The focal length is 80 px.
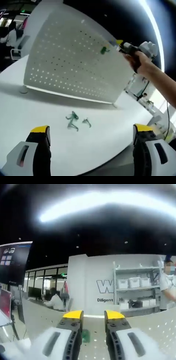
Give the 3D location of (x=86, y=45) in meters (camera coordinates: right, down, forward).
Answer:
(-0.009, -0.198, 0.324)

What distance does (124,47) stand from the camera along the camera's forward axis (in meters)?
0.292

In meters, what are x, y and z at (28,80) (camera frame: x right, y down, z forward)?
(-0.283, -0.036, 0.290)

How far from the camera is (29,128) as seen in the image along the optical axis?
16.1cm

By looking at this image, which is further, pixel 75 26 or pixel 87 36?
pixel 87 36

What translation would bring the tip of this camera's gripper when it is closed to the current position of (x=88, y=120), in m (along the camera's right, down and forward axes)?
(-0.002, 0.097, 0.222)

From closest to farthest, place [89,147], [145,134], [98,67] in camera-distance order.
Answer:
1. [145,134]
2. [89,147]
3. [98,67]

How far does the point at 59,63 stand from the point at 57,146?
12.56 inches

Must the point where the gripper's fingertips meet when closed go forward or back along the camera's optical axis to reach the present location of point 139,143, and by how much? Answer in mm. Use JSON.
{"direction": "back", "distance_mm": 70}

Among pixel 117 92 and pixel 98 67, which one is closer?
pixel 98 67

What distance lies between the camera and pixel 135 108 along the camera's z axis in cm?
100.8

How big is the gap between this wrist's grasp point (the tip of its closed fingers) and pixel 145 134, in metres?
0.091

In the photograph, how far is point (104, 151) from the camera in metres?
0.212

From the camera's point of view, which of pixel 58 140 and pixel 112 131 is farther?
pixel 112 131

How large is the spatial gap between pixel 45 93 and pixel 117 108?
57.3cm

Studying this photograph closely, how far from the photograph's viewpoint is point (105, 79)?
1.603 feet

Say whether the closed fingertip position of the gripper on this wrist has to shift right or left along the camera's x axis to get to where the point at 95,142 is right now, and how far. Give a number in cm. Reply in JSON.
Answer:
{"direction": "right", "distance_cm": 2.3}

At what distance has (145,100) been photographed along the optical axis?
2845mm

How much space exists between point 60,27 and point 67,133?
1.326 ft

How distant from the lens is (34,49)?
237 mm

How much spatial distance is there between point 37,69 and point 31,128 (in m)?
0.242

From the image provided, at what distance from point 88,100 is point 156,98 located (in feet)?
16.543

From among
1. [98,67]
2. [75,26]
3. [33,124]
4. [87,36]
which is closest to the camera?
[33,124]

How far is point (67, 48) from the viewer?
0.301 metres

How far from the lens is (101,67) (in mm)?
429

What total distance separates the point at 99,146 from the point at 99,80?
360 millimetres

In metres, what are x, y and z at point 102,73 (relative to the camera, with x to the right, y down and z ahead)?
(0.088, -0.086, 0.453)
